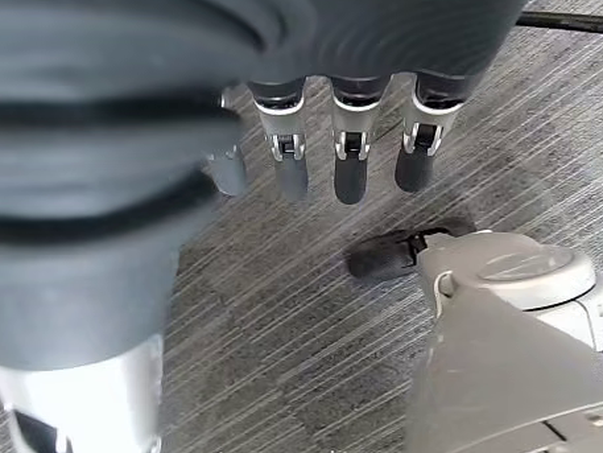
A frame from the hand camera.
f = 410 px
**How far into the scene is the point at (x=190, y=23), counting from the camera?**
0.047 metres

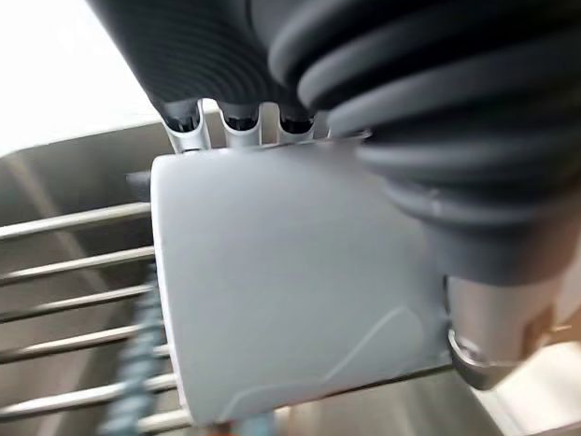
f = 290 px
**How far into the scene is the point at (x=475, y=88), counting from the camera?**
0.047 metres

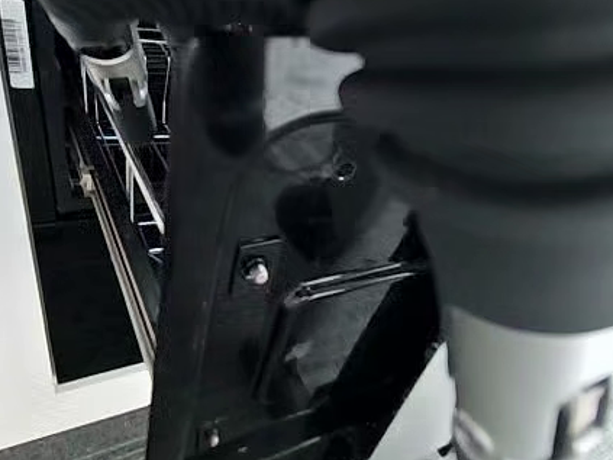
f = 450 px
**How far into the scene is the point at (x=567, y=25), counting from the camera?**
0.047 metres

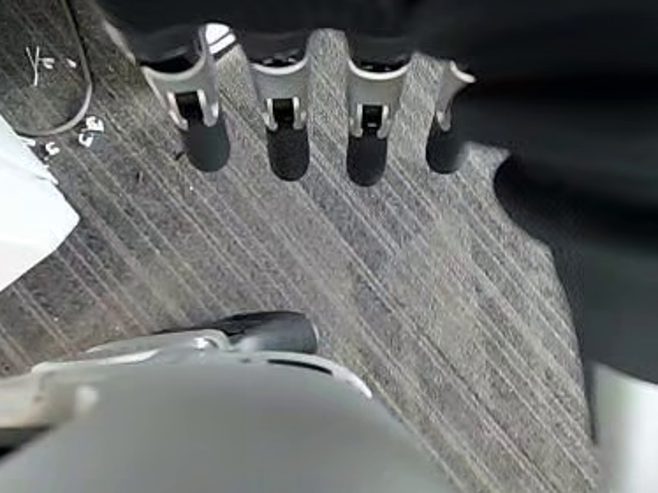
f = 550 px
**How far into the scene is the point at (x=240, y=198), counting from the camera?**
0.589 metres

